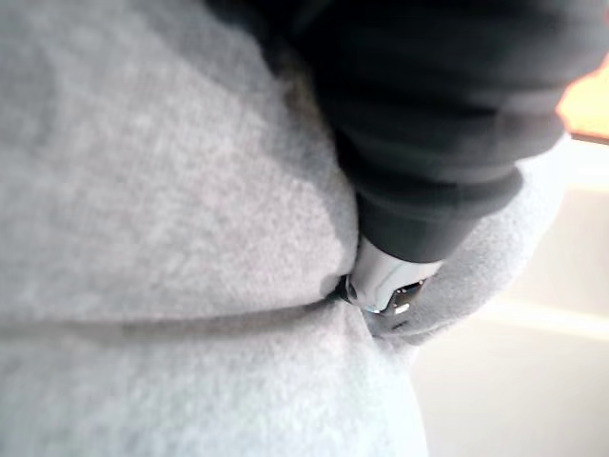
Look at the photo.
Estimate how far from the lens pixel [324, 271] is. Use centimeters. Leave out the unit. 6.8
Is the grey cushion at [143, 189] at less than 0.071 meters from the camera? Yes.
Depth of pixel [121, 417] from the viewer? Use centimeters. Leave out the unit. 5.0
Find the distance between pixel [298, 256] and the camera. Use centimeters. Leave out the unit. 6.5
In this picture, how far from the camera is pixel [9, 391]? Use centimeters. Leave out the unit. 4.4
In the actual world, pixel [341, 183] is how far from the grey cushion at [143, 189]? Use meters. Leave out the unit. 0.039
